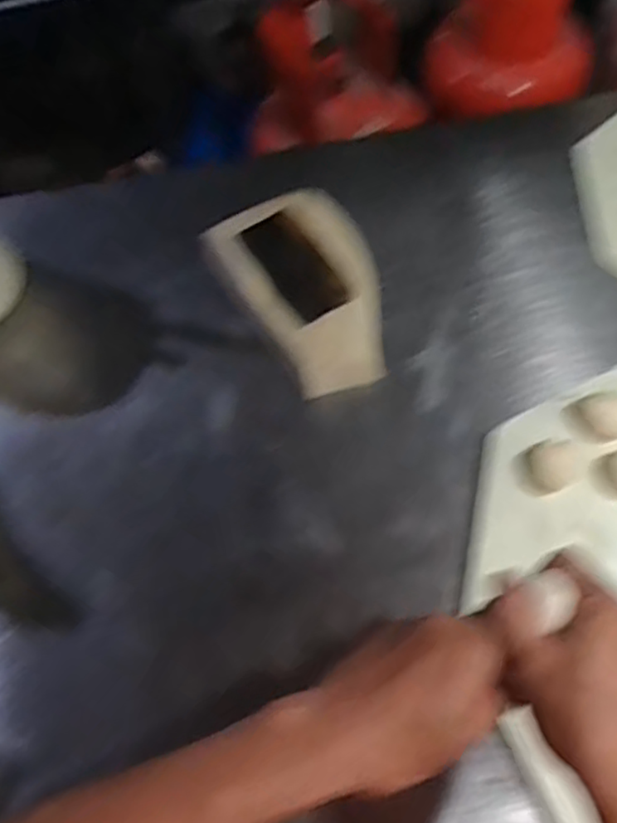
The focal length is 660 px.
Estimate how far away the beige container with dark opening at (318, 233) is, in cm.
74.5
